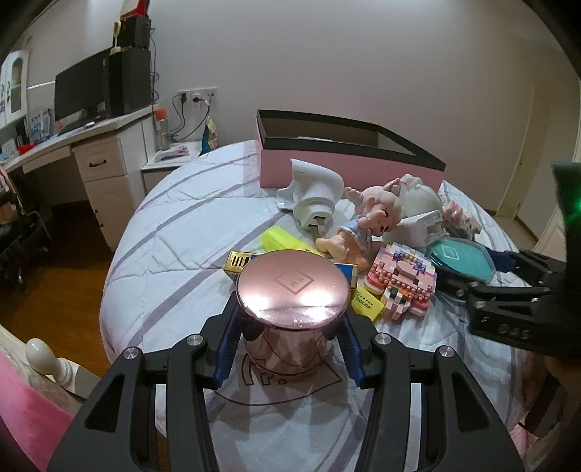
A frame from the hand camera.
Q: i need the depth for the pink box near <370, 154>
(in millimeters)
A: 246 mm.
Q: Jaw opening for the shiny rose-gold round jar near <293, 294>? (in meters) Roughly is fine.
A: 0.04 m.
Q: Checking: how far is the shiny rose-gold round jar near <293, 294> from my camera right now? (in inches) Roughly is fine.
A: 3 in.
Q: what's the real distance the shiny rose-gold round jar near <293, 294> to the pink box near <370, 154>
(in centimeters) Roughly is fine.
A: 23 cm.
